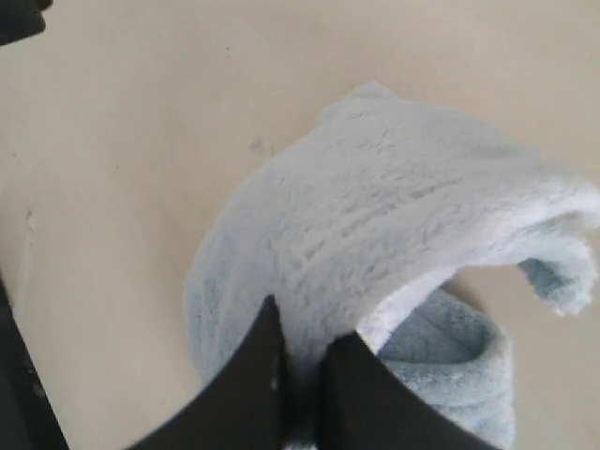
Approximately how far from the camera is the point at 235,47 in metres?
0.327

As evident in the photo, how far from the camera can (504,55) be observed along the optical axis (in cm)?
22.6

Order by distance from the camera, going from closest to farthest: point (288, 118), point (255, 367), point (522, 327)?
point (255, 367) < point (522, 327) < point (288, 118)

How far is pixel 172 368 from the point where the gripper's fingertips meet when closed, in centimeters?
24.3

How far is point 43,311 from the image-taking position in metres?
0.428

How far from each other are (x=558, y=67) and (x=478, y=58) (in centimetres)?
3.6

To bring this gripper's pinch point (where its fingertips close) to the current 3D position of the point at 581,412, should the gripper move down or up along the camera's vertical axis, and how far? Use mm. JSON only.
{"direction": "down", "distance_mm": 56}

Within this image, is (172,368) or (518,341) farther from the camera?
(172,368)

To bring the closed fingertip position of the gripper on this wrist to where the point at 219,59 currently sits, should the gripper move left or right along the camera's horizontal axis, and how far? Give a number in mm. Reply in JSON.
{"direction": "left", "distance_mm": 58}

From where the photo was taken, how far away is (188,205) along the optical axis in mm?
338

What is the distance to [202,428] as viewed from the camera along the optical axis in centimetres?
6.5

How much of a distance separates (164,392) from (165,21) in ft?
0.931

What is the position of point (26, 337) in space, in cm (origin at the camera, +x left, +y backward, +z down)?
(25.5, -43.8, 12.5)

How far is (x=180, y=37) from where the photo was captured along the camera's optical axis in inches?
14.24

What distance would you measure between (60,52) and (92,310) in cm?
25.7

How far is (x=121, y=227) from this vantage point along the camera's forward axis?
0.379 m

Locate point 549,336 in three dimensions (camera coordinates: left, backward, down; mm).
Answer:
(-112, -208, 59)

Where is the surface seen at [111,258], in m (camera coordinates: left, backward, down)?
(0.154, -0.382, 0.045)

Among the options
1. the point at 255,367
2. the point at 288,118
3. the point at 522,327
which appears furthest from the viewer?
the point at 288,118

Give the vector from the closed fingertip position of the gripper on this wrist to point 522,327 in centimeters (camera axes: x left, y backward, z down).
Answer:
(-10.1, -9.3, 2.3)

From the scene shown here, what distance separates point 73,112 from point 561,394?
0.434 m

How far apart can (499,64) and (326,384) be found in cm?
20.2

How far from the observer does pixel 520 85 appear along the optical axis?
8.70 inches

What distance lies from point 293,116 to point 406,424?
243 mm

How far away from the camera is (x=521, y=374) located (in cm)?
21.2

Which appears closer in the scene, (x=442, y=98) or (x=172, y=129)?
(x=442, y=98)

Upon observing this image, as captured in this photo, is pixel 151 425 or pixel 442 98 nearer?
pixel 442 98
